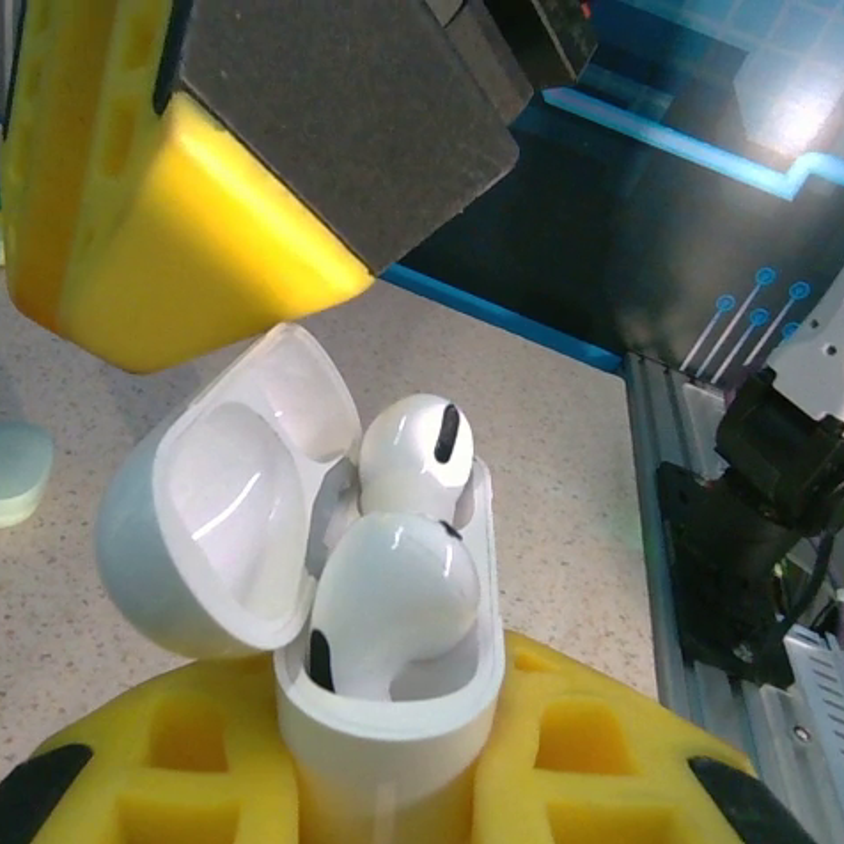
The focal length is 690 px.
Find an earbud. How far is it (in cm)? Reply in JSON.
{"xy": [399, 586], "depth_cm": 6.1}
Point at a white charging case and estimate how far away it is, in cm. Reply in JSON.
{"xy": [226, 513], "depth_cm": 6.3}
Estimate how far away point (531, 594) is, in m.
0.41
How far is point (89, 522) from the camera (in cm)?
35.4
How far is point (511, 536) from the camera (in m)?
0.45
